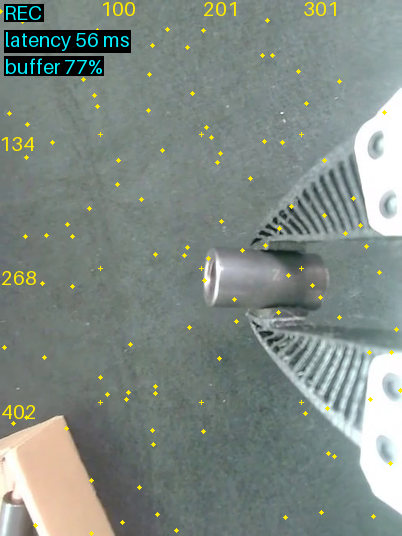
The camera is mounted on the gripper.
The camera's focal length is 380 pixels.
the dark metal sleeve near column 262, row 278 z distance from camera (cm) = 11.7
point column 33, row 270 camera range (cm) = 23.7
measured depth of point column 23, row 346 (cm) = 24.3
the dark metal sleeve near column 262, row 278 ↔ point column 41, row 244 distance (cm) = 16.5
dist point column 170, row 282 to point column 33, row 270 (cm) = 9.0
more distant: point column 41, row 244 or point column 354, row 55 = point column 41, row 244
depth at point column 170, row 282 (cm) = 21.1
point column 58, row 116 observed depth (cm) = 22.5
